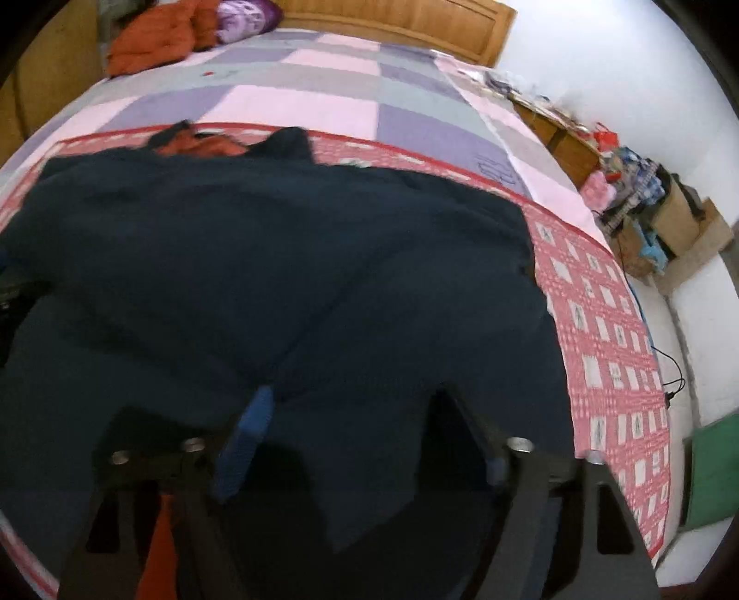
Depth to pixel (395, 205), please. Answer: Roughly 17.8 centimeters.
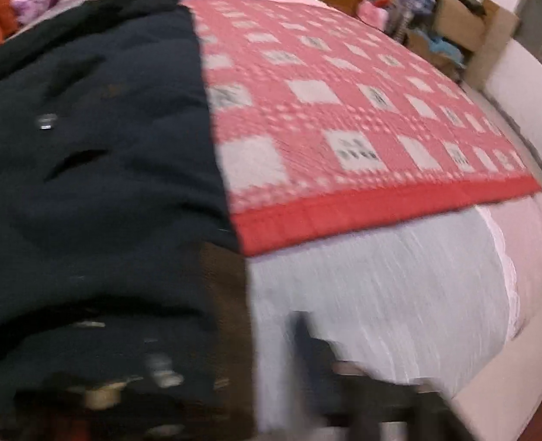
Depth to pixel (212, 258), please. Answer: Roughly 11.0 centimeters.
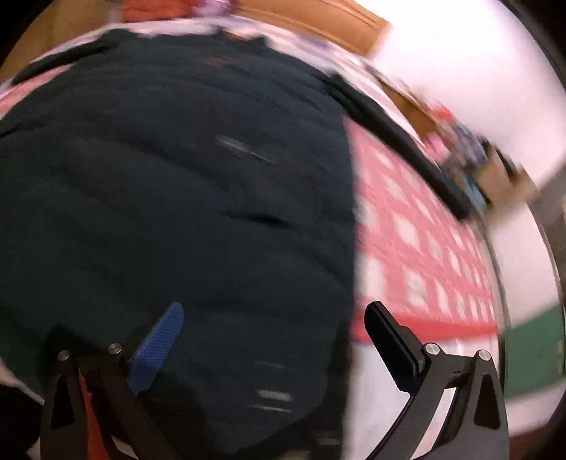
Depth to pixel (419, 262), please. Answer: Roughly 21.4 centimeters.
